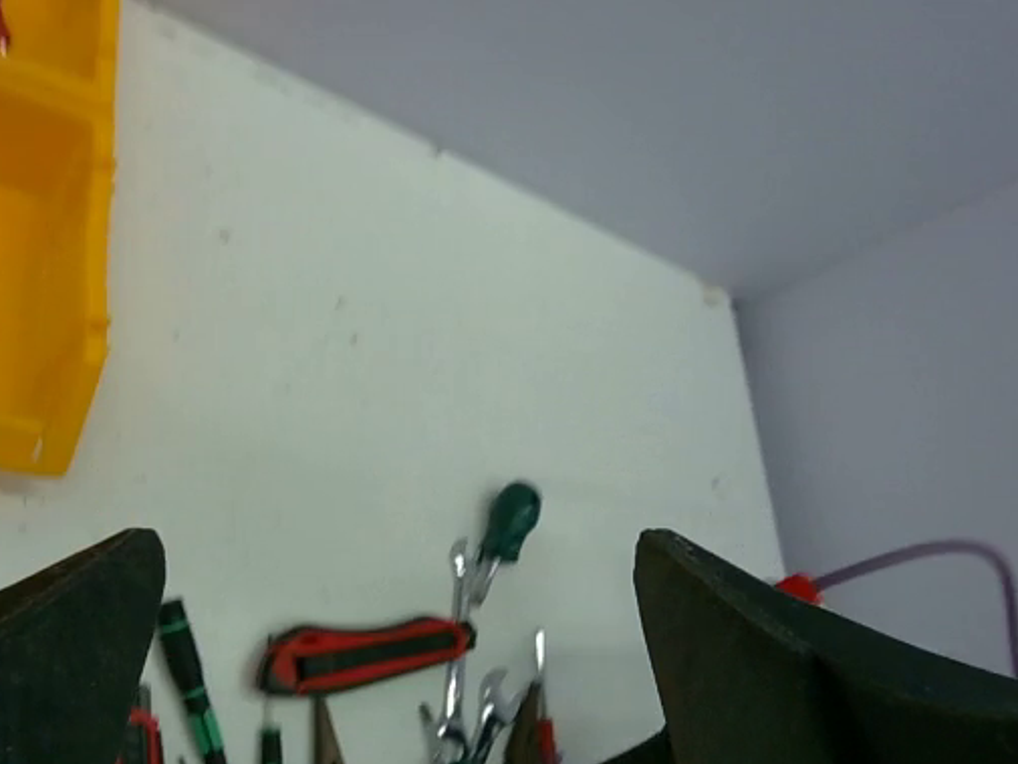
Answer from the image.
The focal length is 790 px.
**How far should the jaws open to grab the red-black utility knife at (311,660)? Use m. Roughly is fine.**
around 0.03 m

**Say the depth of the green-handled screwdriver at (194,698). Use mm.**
around 389 mm

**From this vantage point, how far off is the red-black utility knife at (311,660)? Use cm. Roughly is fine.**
around 42 cm

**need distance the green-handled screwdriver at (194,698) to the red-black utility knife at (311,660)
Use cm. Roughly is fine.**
around 6 cm

